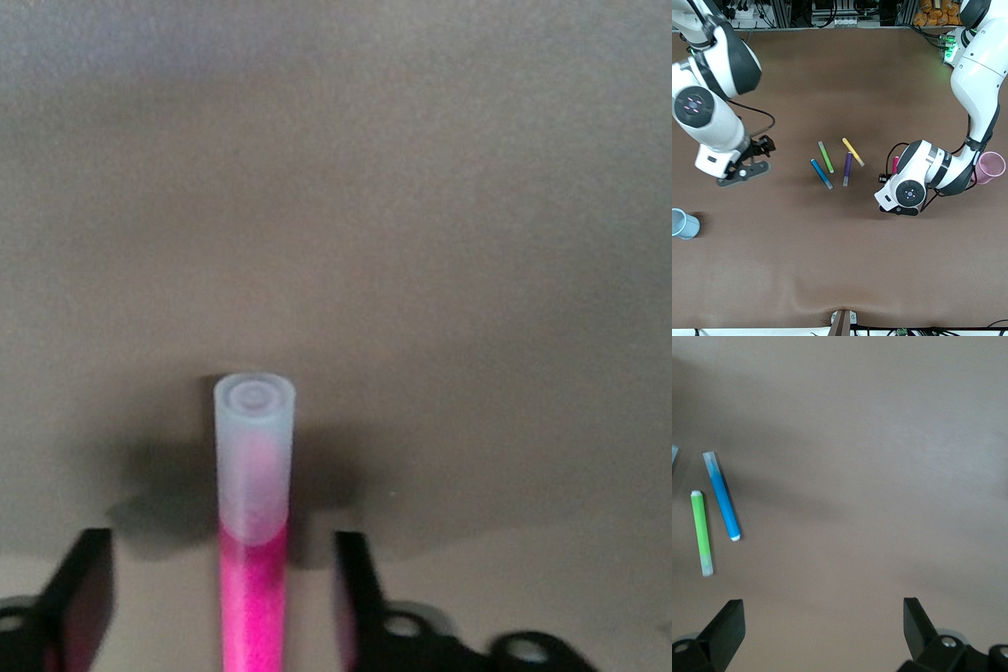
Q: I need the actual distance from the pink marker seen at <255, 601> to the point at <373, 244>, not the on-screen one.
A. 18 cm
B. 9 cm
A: B
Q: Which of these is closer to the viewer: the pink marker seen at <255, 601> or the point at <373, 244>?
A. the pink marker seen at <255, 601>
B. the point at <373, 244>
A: B
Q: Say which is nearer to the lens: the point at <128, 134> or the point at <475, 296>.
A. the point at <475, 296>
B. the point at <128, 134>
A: B
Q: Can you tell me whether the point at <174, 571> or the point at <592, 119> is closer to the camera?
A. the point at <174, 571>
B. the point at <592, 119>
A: B
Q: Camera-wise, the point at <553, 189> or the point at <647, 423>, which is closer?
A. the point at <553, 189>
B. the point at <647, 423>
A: A
